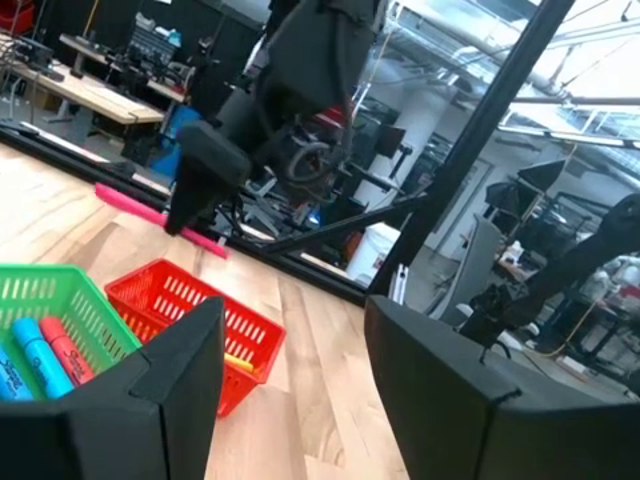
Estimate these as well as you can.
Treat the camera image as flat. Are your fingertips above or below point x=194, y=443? The fingertips appear above point x=194, y=443 in the camera image.
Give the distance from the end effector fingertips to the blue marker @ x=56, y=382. It's 24.5 centimeters.
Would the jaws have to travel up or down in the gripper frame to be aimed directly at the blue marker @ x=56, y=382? It's down in the gripper's frame.
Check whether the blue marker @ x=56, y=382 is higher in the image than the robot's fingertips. No.
